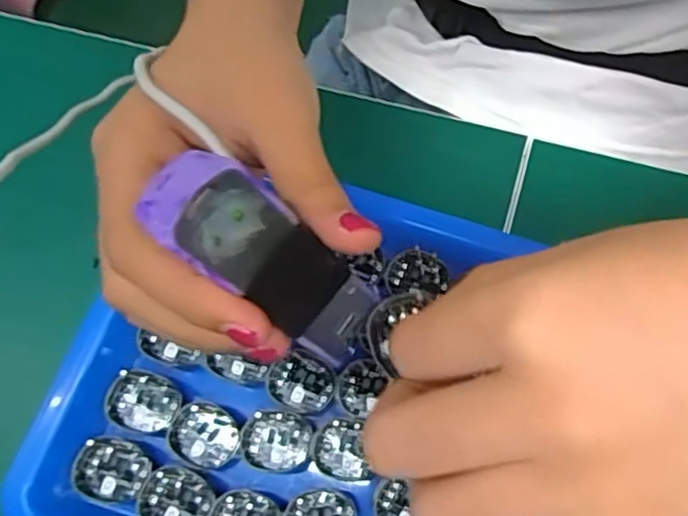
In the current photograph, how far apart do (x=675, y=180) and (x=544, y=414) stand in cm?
19.8

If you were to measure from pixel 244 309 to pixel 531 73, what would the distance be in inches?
8.71

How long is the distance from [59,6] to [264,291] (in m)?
1.245

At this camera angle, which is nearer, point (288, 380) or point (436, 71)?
point (288, 380)

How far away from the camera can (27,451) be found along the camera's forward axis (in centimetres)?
28.5

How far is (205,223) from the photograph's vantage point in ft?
0.585

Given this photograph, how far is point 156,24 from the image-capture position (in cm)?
140.1

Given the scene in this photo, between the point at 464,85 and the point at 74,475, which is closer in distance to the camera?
the point at 74,475

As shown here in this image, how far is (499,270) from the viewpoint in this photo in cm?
18.4

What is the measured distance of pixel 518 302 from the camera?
0.426 feet

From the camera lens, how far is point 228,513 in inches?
10.86

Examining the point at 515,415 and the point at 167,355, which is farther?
the point at 167,355

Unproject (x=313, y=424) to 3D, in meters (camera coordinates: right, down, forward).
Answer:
(-0.010, 0.070, 0.281)

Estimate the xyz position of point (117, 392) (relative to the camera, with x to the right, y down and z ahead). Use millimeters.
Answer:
(-89, 57, 298)

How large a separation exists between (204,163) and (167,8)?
52.88 inches

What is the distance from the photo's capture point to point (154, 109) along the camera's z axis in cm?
21.0

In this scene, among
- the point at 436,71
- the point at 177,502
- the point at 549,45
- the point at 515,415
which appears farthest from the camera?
the point at 436,71

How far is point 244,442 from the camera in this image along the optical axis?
283 millimetres

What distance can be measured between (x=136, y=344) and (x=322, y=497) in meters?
0.102

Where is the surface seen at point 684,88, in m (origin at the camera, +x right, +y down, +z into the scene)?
(0.180, -0.090, 0.324)

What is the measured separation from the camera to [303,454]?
0.278 metres

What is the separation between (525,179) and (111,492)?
22.4cm

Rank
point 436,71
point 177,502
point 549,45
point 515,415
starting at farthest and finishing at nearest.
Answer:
point 436,71 > point 549,45 > point 177,502 > point 515,415
